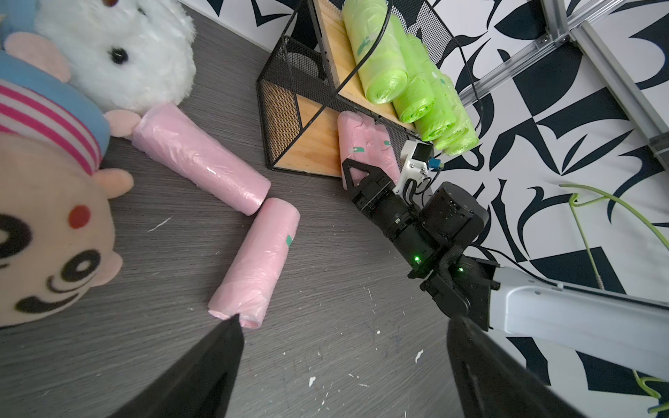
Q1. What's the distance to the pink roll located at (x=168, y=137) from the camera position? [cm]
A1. approx. 23.1 cm

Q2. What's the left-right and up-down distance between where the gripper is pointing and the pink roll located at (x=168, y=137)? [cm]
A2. left: 17.1 cm, up: 3.7 cm

